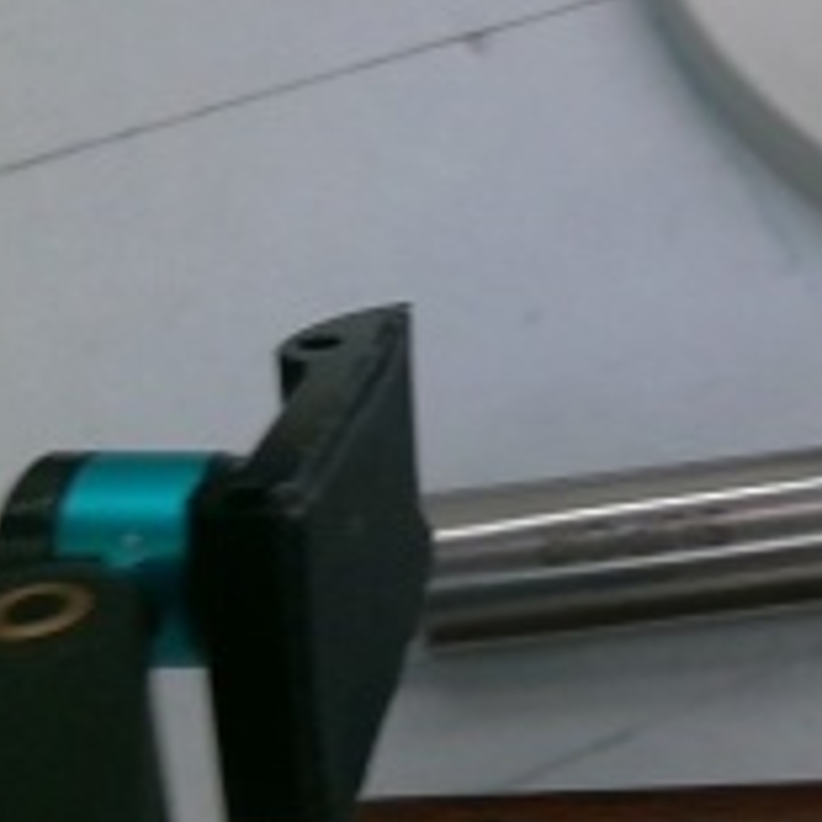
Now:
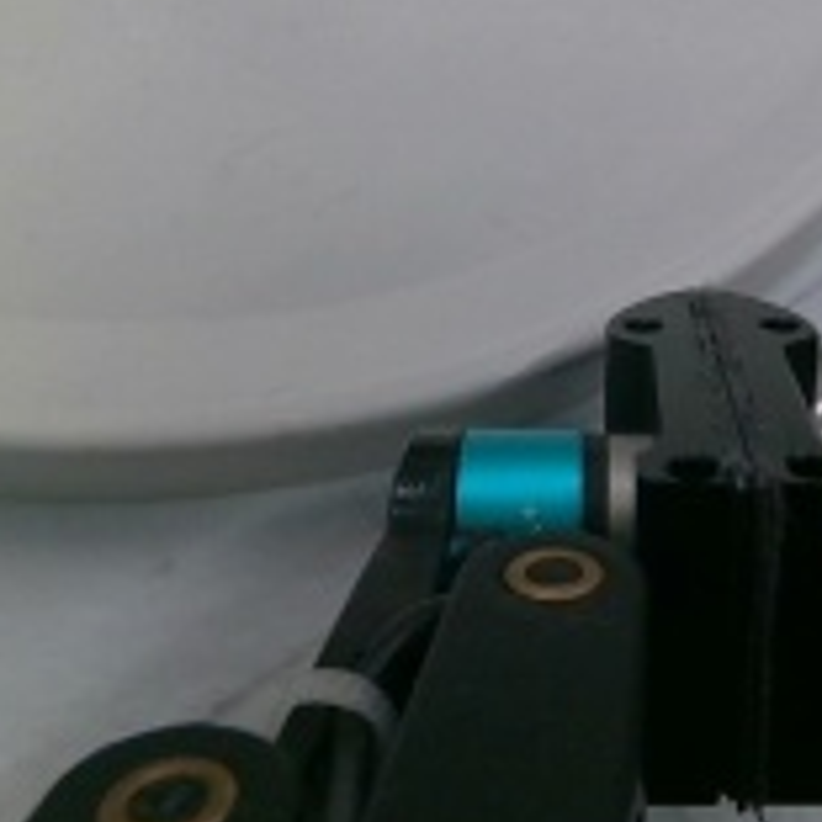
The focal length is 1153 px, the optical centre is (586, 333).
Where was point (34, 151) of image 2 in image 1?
out of view
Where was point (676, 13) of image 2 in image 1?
out of view
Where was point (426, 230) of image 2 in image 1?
out of view
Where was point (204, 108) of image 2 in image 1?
out of view
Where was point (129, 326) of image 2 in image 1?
out of view
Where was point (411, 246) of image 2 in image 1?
out of view
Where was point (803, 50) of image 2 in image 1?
out of view
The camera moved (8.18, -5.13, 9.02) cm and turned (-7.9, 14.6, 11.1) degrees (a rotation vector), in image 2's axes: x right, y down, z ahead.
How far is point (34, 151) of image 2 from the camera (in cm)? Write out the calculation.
In image 1: out of view, so can't triangulate
Depth by eye ≈ 10.7 cm
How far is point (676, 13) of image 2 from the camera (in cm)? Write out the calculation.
In image 1: out of view, so can't triangulate
Depth by eye ≈ 12.6 cm
